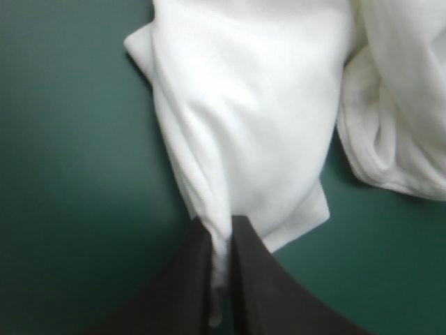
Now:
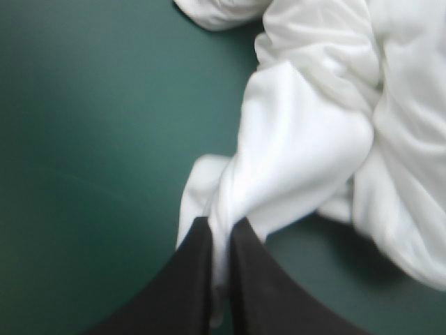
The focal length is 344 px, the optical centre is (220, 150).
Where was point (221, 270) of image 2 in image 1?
moved
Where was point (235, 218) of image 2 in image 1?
moved
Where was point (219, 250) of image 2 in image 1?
moved
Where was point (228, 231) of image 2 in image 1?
moved
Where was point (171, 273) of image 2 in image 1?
on the gripper
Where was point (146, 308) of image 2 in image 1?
on the gripper
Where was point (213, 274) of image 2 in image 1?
on the gripper
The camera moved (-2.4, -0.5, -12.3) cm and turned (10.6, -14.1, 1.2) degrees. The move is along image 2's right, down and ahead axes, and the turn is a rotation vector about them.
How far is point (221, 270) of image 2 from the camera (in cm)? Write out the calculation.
In image 1: it moved, so can't triangulate
Estimated depth ≈ 10.7 cm
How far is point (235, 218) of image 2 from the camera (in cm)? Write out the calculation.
In image 1: it moved, so can't triangulate
Estimated depth ≈ 11.0 cm
